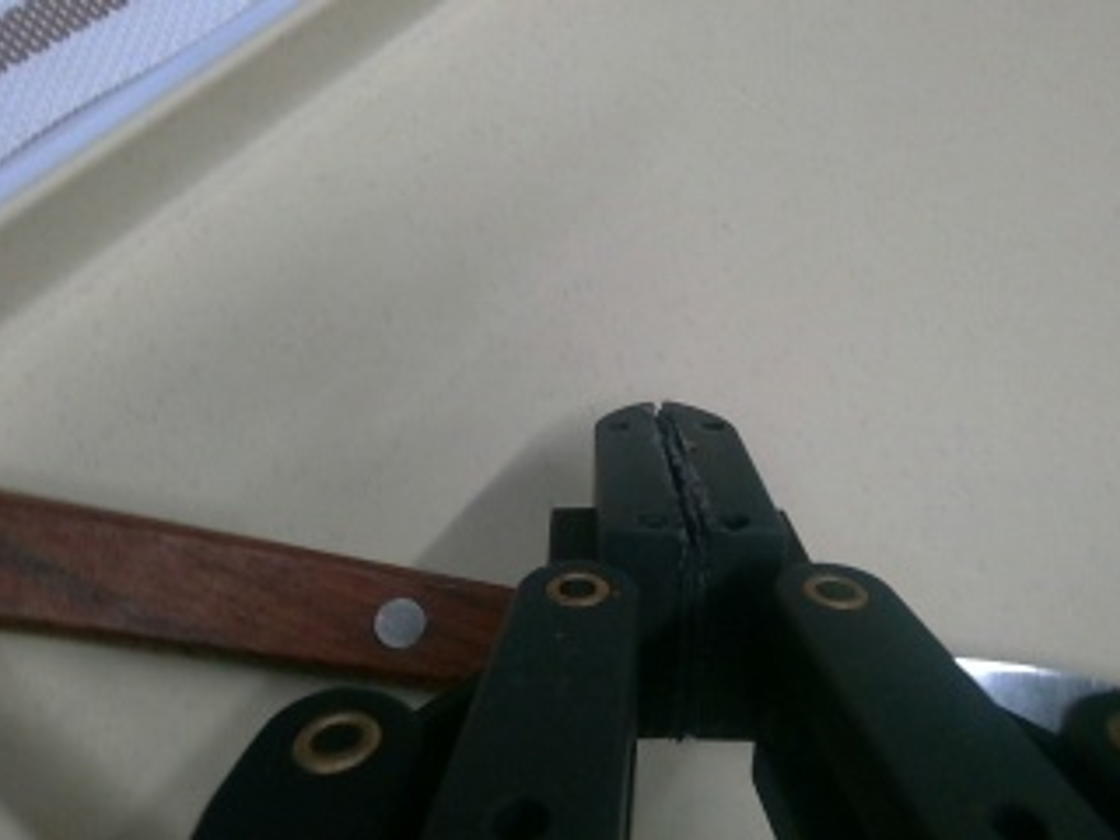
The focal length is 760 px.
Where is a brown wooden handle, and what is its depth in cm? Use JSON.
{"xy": [148, 582], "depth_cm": 9.2}
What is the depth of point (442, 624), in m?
0.09
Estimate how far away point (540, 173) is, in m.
0.13
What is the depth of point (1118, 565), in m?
0.12
